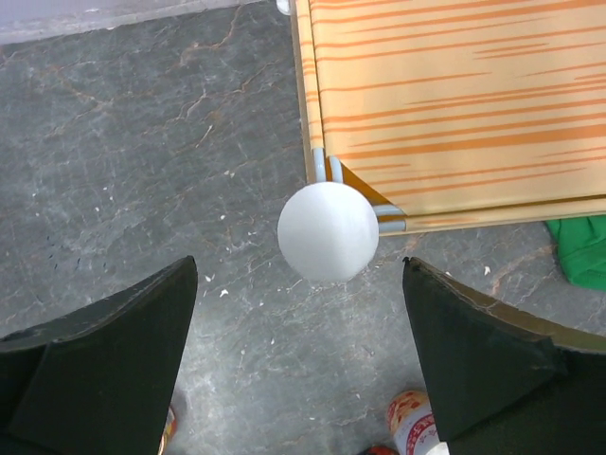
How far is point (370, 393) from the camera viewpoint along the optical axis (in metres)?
0.432

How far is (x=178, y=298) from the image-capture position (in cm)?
12.8

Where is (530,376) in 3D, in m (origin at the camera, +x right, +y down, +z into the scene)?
(0.042, 0.027, 0.067)

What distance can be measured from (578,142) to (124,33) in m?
0.505

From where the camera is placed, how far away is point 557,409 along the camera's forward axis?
0.202 feet

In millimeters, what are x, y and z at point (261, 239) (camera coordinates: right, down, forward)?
(-49, 13, 443)

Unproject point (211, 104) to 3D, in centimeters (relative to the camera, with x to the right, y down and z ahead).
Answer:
(-11.2, -15.2, 45.4)

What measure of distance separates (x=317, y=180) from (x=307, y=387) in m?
0.356

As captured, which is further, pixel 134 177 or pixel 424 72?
pixel 134 177

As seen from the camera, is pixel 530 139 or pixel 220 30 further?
pixel 220 30

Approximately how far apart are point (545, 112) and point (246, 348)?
383 millimetres

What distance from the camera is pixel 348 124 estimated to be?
13.8 cm

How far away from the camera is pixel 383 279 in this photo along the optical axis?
44.1 centimetres

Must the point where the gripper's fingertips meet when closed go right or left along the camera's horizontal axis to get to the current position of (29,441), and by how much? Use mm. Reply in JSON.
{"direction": "left", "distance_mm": 46}

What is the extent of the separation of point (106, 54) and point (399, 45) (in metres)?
0.450

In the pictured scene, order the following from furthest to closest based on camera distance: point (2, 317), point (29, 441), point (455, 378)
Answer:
point (2, 317) > point (455, 378) > point (29, 441)

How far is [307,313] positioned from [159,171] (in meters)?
0.247

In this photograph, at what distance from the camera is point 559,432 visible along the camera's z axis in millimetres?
64

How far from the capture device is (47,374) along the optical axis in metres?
0.063

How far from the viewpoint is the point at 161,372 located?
0.371 feet

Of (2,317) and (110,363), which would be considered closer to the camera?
(110,363)

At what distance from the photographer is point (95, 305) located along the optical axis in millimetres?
96

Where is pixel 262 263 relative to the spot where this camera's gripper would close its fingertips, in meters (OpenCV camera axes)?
(-0.046, 0.024, 0.292)

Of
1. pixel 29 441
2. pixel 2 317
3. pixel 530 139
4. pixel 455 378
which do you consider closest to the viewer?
pixel 29 441

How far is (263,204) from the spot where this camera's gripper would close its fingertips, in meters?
0.303

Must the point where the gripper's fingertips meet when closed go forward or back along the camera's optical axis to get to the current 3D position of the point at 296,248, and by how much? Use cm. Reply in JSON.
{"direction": "back", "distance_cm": 1.9}

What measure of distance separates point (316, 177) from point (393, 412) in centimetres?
36.3
